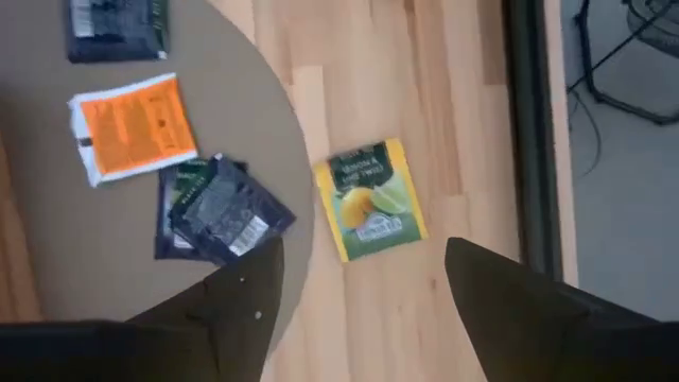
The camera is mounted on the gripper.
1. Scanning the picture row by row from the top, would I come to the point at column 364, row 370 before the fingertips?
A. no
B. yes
A
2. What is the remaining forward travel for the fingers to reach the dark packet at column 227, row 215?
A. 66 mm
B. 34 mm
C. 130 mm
C
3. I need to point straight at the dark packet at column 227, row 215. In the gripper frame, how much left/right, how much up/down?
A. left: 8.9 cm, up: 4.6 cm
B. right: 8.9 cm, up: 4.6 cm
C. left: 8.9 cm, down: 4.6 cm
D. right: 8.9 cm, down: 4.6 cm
C
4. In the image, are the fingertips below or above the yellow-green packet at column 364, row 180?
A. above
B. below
B
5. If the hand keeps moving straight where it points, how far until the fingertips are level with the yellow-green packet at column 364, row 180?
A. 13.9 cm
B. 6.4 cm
A
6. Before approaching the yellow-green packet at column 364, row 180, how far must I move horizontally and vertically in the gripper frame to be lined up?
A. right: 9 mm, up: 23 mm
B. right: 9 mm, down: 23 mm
B
